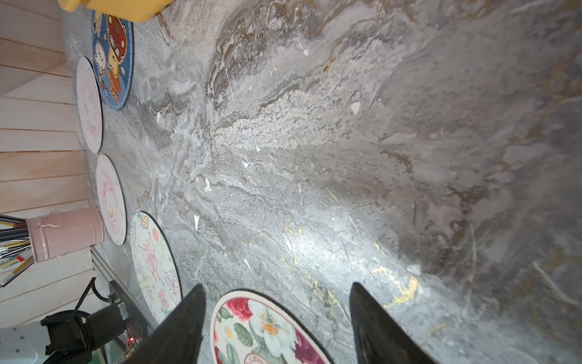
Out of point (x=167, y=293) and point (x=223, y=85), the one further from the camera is point (x=167, y=293).
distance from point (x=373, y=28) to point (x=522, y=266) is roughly 12.0 cm
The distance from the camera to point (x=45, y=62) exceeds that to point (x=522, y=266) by 42.3 cm.
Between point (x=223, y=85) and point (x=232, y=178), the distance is 7.7 cm.
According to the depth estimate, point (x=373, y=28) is 10.4 cm from the camera.
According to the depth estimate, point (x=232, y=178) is 18.8 cm from the camera.
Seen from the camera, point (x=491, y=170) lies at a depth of 8.5 cm.
